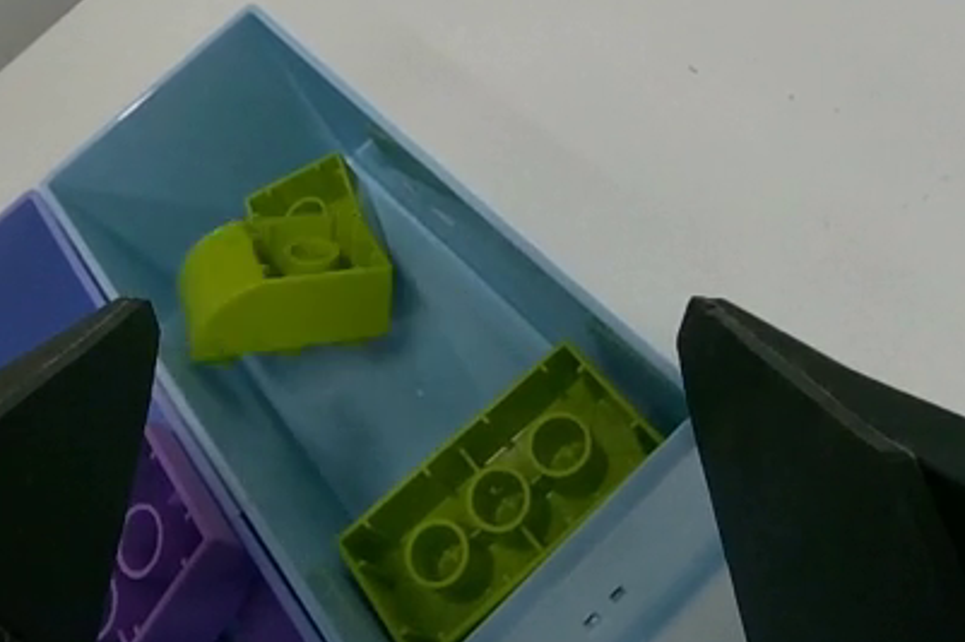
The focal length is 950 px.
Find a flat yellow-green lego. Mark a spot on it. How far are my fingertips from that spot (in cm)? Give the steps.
Where the fingertips would meet: pixel (415, 327), depth ≈ 14.9 cm
Flat yellow-green lego: pixel (494, 503), depth ≈ 19.0 cm
Ahead = object depth − fingertip depth = 19.0 − 14.9 = 4.1 cm
Right of the fingertips ≈ 1.5 cm
Down from the fingertips ≈ 4.2 cm
Straight-line distance = √(ahead² + right² + down²) = √(4.1² + 1.5² + 4.2²) = 6.1 cm
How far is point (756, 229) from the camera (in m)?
0.25
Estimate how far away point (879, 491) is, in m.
0.09
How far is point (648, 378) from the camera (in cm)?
17.0
